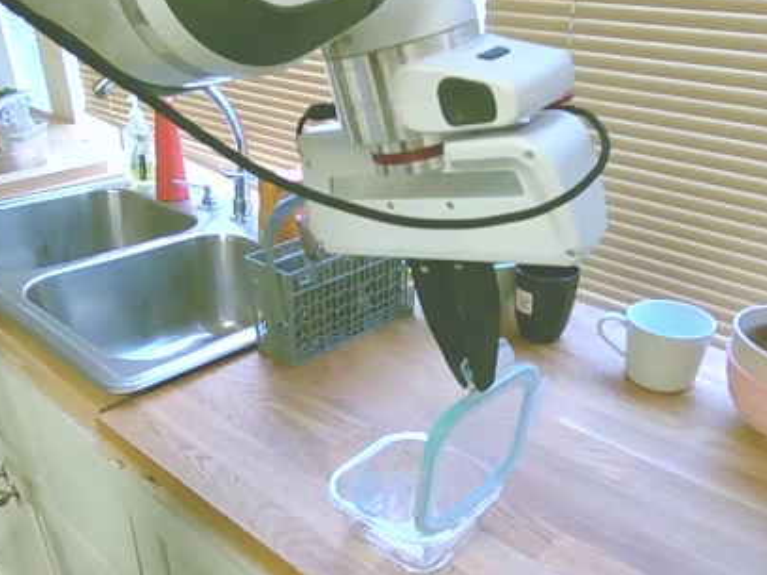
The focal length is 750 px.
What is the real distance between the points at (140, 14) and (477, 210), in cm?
19.2
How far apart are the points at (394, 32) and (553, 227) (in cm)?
12.5
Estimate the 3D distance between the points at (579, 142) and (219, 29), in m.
0.183
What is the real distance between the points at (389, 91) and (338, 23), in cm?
5.3
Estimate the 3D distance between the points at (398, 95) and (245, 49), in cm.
8.9
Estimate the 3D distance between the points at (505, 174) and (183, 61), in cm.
16.9
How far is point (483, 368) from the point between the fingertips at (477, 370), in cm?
1.8
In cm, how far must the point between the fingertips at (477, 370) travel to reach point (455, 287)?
6.9
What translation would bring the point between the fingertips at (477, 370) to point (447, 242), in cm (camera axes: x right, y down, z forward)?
-2.5, -7.6, -6.6
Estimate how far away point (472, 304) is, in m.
0.463
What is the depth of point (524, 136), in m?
0.365
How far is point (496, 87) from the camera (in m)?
0.354
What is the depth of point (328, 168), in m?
0.471
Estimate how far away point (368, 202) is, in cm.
46.4
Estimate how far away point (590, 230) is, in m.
0.391
